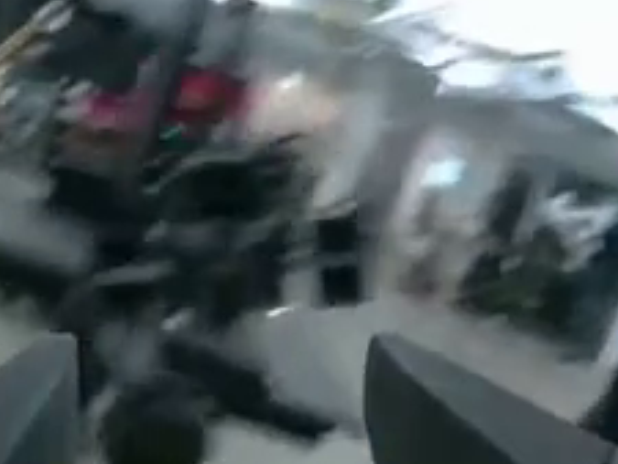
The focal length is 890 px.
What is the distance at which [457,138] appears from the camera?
4.441 metres

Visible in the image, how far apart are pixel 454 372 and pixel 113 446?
676 millimetres

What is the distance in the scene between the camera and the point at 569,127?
4432 mm

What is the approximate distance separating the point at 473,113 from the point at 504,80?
0.206 meters

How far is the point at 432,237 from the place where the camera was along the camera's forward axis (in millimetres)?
4473

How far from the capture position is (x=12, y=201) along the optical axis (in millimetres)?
1331

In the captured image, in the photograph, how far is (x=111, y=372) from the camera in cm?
71.0

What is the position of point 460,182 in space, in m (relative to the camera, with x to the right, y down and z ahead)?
(0.690, -0.239, 4.455)

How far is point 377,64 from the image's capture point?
14.443ft

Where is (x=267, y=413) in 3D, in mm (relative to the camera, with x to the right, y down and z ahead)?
(-59, 235, 1170)

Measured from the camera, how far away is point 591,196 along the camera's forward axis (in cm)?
443.7

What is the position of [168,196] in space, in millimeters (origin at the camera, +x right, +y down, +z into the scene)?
(-99, -25, 615)

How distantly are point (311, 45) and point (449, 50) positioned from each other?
64.4 cm

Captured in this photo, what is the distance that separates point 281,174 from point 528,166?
3.976 m

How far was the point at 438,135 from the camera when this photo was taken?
4.439 metres

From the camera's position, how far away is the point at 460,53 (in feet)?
14.457

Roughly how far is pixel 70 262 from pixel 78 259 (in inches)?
0.79
